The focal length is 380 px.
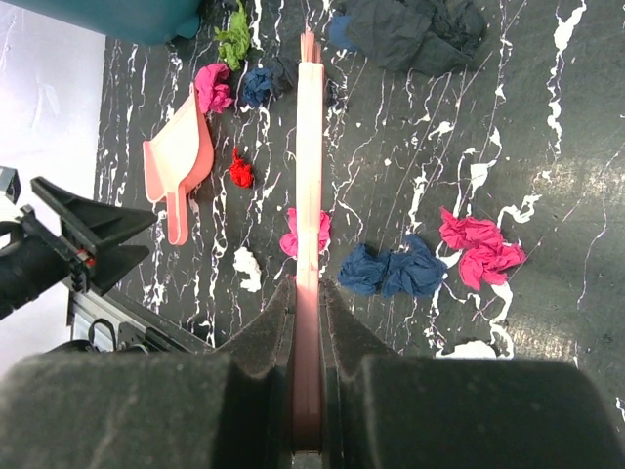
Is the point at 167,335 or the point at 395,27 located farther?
the point at 167,335

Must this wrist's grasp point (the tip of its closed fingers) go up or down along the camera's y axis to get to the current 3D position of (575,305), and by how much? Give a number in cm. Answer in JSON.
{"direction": "down", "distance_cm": 2.6}

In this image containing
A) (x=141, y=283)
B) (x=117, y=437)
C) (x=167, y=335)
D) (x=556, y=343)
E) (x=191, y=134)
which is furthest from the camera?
(x=141, y=283)

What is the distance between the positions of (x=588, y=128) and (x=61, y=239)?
0.47 m

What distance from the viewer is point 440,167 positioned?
0.31m

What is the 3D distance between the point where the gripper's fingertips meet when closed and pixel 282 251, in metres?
0.27

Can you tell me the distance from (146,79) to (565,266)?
24.04 inches

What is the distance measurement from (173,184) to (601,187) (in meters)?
0.49

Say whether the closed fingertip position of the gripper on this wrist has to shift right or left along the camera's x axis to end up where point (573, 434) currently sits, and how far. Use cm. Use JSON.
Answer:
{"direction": "right", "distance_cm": 2.2}

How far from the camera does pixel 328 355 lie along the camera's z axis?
0.258 feet

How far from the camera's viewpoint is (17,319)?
713 millimetres

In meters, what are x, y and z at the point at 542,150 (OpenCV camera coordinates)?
(0.163, -0.062, 0.269)

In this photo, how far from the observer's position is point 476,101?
0.30 m

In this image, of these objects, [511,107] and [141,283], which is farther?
[141,283]

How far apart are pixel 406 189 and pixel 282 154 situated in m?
0.15

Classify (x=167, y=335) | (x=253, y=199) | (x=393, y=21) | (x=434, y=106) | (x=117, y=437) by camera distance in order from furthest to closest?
(x=167, y=335)
(x=253, y=199)
(x=434, y=106)
(x=393, y=21)
(x=117, y=437)

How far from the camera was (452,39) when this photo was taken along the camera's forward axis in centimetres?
28.9

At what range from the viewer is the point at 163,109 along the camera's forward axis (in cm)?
56.7

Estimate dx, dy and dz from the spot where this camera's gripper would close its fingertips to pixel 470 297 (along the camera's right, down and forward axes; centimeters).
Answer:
(12.5, 2.7, 15.1)

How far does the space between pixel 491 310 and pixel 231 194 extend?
318mm

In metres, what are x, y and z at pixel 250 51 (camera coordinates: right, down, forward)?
(-0.074, -0.221, 0.451)

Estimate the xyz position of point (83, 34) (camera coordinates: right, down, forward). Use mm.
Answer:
(-417, -369, 686)

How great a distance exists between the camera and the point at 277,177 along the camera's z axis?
42.6cm

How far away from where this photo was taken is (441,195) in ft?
1.03

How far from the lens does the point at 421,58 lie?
0.30m

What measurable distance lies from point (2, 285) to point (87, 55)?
529mm

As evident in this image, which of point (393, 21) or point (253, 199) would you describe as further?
point (253, 199)
